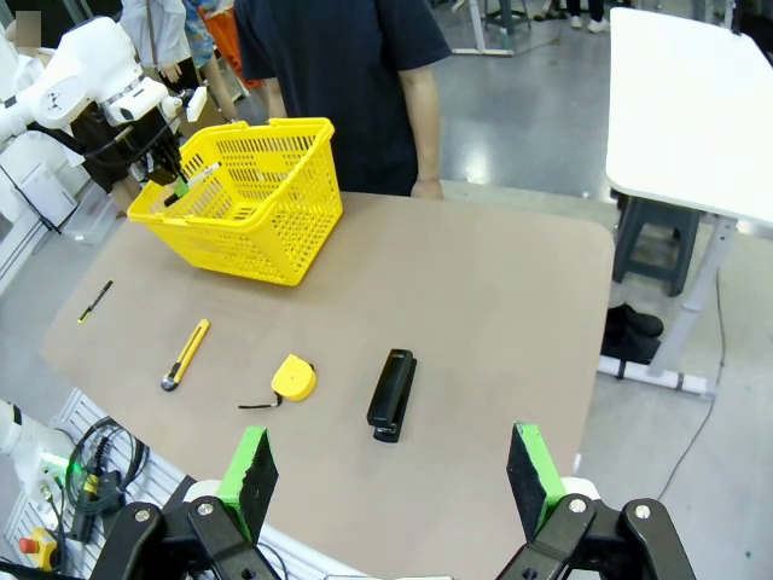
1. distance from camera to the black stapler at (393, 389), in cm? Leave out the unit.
53.4
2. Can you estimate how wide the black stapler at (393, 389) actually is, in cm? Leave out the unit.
4.1
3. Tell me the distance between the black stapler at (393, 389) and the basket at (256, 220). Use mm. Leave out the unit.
284
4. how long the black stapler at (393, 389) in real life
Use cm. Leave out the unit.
11.9
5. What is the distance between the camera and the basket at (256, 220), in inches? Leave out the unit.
22.2
